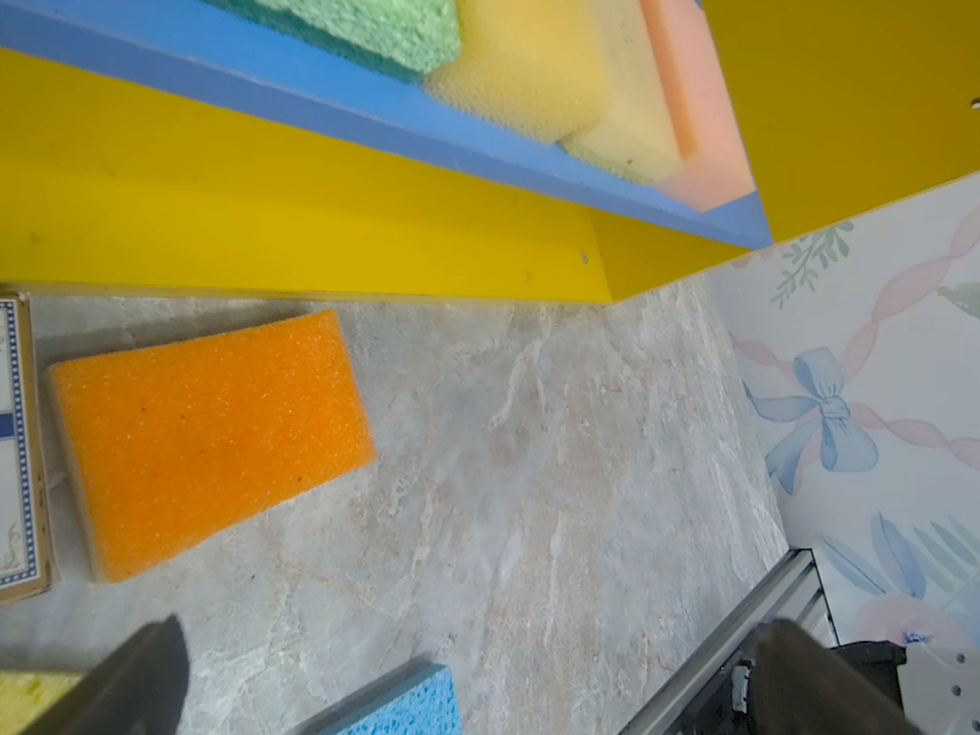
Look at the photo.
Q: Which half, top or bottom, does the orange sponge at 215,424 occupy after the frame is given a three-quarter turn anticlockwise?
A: Top.
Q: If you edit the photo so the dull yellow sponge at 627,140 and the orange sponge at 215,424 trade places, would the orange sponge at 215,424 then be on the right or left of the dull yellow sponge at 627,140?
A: Right.
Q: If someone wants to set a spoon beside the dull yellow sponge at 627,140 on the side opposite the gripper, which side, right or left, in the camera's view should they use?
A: Right.
